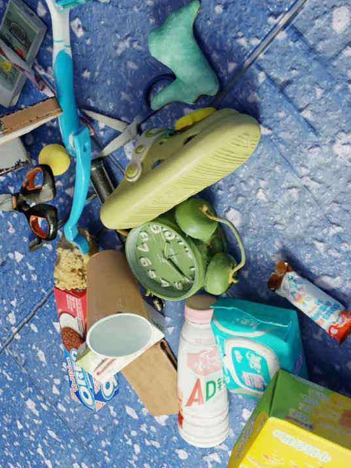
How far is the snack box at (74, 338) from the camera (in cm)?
86.9
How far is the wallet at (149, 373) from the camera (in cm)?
84.0
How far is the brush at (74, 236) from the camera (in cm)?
73.2
